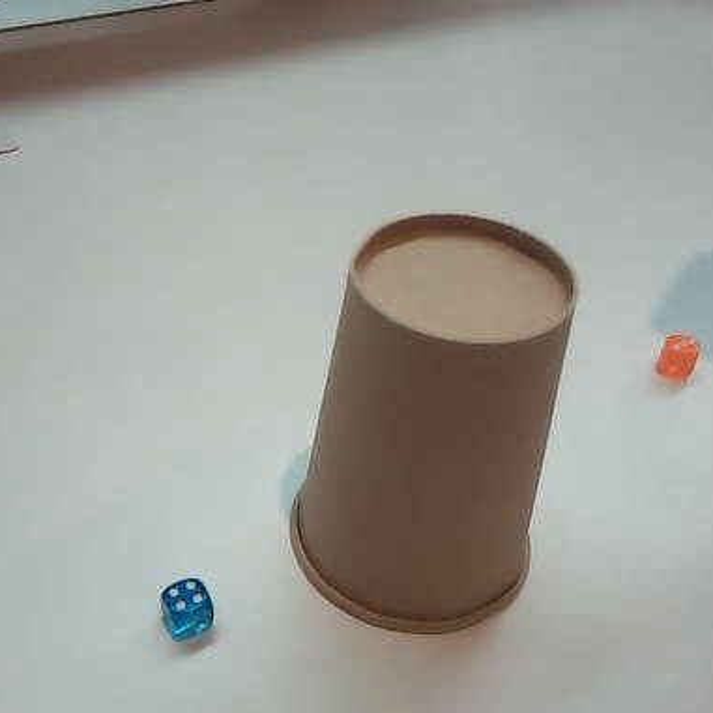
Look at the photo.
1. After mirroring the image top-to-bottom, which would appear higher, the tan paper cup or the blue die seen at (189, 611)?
The blue die.
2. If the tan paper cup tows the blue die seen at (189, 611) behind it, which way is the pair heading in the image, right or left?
Right.
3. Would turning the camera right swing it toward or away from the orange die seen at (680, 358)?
Toward.
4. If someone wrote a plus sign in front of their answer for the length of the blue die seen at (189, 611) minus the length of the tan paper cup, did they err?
Yes.
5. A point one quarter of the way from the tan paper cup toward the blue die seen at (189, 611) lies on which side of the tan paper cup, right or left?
Left.
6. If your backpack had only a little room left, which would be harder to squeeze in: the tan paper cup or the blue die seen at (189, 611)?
The tan paper cup.
